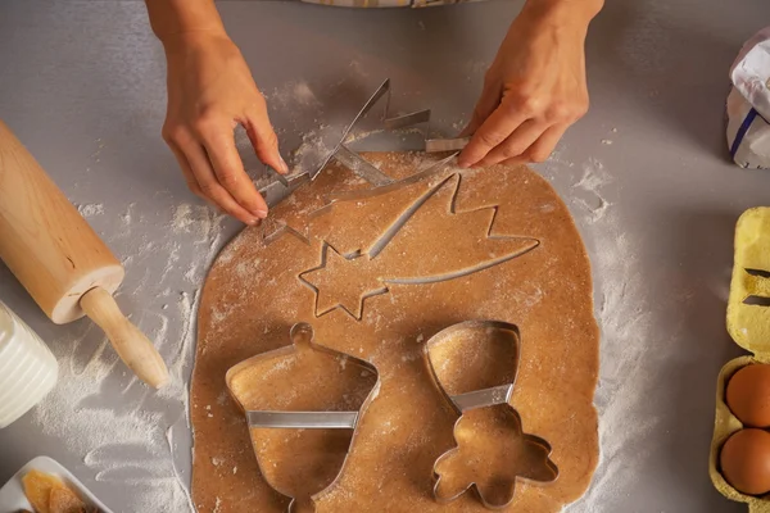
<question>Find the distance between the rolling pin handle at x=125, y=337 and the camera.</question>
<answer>93.9 cm</answer>
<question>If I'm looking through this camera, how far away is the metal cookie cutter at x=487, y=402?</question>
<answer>93.1 cm</answer>
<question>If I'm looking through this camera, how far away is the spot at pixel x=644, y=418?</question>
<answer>95.3 cm</answer>
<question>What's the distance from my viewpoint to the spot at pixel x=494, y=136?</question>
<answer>94.8 cm</answer>
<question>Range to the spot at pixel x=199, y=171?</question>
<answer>94.1 cm</answer>
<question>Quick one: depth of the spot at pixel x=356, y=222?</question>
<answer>101.3 cm</answer>
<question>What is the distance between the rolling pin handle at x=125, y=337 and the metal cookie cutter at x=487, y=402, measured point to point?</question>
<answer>29.0 cm</answer>
